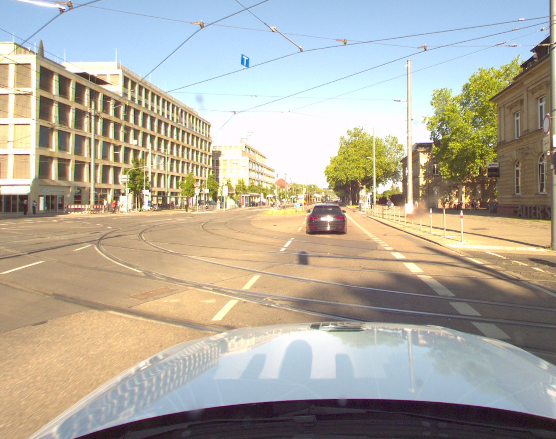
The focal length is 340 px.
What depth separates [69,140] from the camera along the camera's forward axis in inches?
2042

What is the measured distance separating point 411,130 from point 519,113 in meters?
8.63

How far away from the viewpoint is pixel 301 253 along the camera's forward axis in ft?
32.3

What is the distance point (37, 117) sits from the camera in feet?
154

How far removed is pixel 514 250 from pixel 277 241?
25.7ft

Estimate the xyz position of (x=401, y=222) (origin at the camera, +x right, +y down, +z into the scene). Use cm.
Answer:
(830, 25, 2137)

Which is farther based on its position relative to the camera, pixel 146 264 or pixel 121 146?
pixel 121 146

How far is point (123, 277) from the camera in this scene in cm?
738

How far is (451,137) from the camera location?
4625 cm

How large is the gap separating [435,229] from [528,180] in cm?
1181

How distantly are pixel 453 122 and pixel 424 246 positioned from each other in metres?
40.1

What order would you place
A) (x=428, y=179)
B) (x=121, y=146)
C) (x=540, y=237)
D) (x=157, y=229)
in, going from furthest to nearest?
(x=121, y=146), (x=428, y=179), (x=157, y=229), (x=540, y=237)

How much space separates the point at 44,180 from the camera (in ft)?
158

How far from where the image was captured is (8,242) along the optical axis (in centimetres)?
1529

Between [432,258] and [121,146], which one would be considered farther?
[121,146]

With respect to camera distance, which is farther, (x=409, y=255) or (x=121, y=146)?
(x=121, y=146)

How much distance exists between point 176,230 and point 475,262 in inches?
576

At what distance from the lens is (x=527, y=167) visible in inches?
838

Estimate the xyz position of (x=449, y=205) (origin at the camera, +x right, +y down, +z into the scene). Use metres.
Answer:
(26.09, -2.07, 47.41)

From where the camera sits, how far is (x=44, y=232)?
20.3 meters

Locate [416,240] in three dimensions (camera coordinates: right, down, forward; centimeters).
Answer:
(523, 80, 1201)

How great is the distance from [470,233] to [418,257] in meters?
7.29

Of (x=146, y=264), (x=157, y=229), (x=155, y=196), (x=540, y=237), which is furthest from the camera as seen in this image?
(x=155, y=196)
